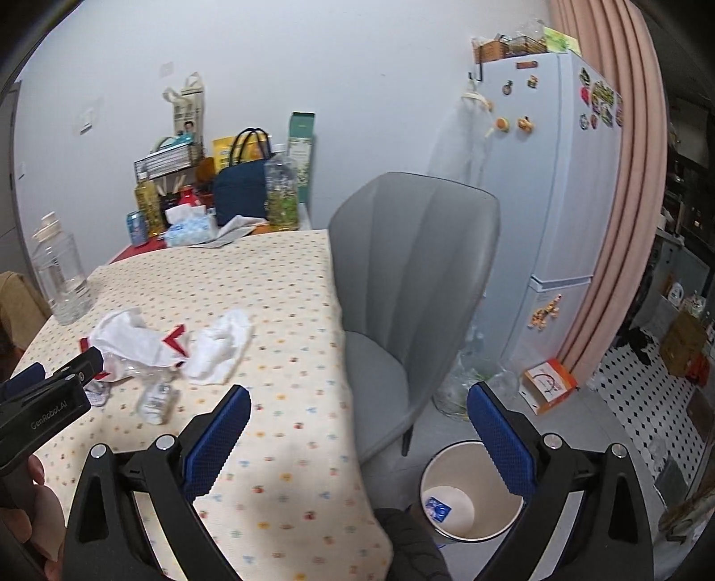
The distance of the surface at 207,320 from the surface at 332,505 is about 0.305 metres.
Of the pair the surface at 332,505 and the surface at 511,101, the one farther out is the surface at 511,101.
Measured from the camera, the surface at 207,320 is 0.360 metres away.
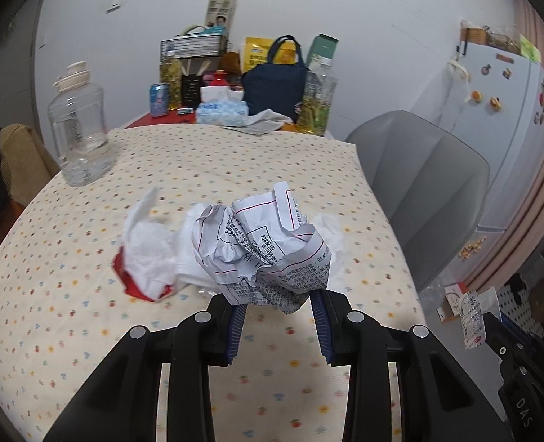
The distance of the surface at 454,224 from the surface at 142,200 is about 0.596 metres.
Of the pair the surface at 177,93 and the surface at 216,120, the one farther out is the surface at 177,93.
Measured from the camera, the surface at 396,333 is 0.066 metres away.
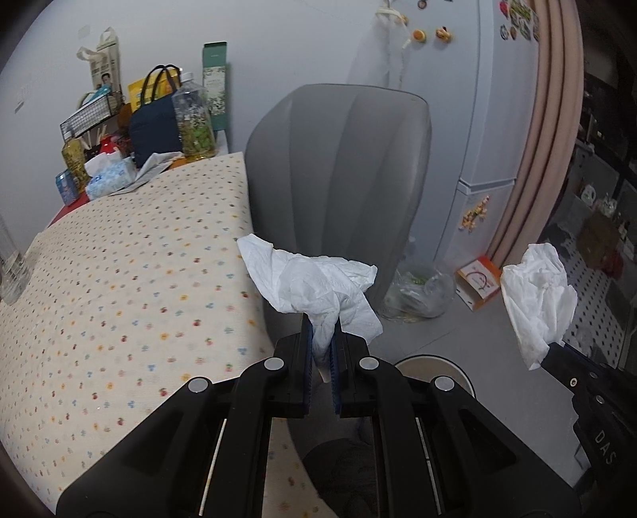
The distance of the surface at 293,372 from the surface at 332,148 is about 0.521 metres.
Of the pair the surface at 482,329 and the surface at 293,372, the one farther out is the surface at 482,329.
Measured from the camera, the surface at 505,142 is 0.656 metres away.
